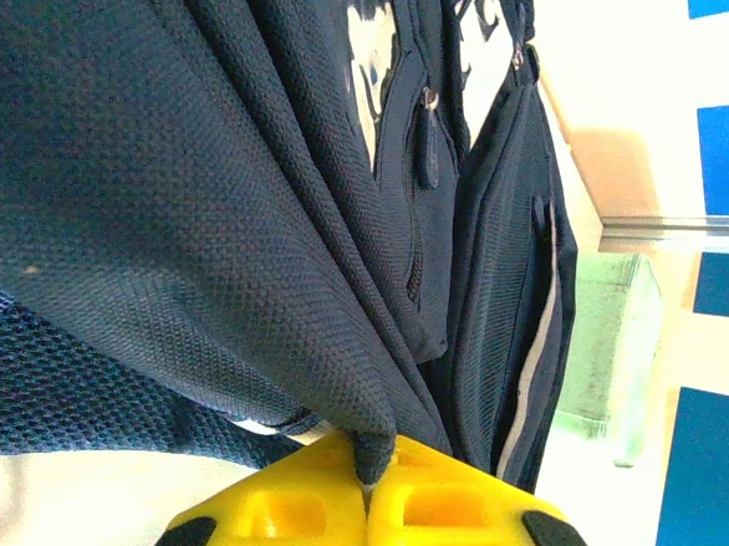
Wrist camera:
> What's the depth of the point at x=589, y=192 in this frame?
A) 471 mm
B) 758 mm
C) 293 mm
B
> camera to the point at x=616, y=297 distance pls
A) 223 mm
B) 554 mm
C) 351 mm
B
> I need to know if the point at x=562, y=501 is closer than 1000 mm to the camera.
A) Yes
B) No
A
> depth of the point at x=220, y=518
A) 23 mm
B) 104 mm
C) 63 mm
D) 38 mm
C
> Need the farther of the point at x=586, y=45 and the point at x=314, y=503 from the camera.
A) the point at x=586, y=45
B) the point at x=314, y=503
A
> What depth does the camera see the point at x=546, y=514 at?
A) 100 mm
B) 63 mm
B
